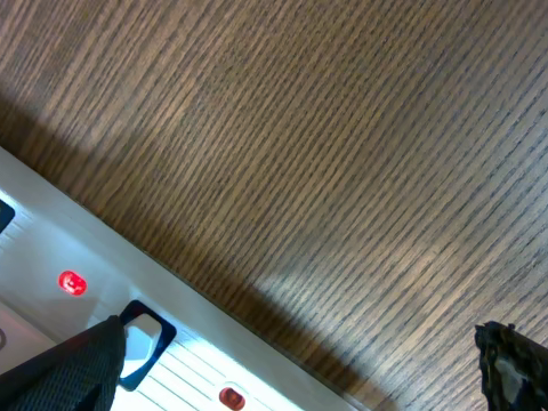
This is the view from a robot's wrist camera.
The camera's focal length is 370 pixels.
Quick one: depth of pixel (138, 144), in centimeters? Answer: Looks like 11.7 cm.
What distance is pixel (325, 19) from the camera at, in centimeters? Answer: The camera is 10.0 cm from pixel (325, 19).
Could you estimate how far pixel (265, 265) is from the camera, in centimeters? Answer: Depth: 11.6 cm.
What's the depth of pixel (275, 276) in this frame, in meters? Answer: Roughly 0.116 m.
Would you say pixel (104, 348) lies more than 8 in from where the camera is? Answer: No
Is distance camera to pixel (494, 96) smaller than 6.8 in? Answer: Yes
